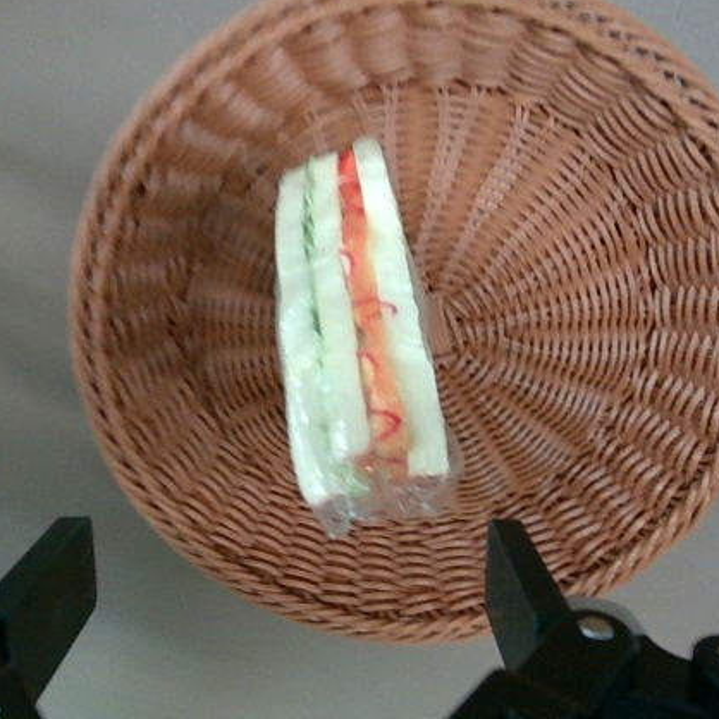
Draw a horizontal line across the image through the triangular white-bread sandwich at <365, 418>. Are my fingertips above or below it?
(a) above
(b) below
(b)
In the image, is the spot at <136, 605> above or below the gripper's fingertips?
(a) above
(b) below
(b)
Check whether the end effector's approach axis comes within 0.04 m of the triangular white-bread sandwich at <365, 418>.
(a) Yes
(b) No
(a)
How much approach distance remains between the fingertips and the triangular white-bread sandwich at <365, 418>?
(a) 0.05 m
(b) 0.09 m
(a)
